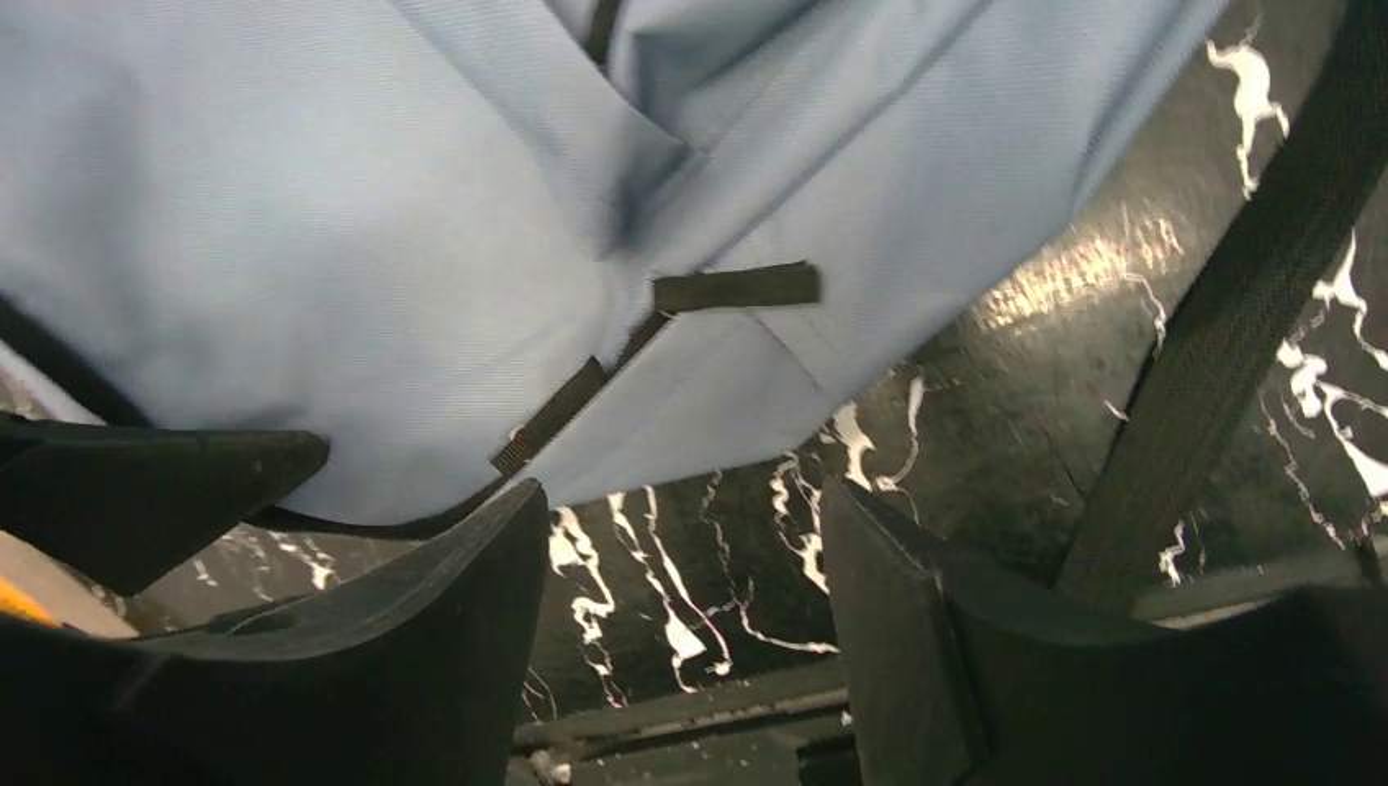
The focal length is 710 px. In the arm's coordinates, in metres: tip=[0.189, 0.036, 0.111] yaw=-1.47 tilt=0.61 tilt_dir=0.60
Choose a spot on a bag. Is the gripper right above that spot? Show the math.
Bag: pixel (388, 236)
Spot straight below the gripper: (758, 392)
Gap right in the image ≈ -0.122 m
Gap up in the image ≈ 0.042 m
Image right, in the arm's axes = (cos(yaw), sin(yaw)) = (cos(-1.47), sin(-1.47)) = (0.101, -0.995)
Image up, in the arm's axes = (-sin(yaw), cos(yaw)) = (0.995, 0.101)
Move = gap right · image right + gap up · image up = -0.122 · (0.101, -0.995) + 0.042 · (0.995, 0.101) = (0.029, 0.126) m
Target = tip + move = (0.189, 0.036) + (0.029, 0.126) = (0.218, 0.162) m
Distance to move = √(0.029² + 0.126²) = 0.129 m
Lined up (within 0.02 m)? 0.129 ≥ 0.02, so no
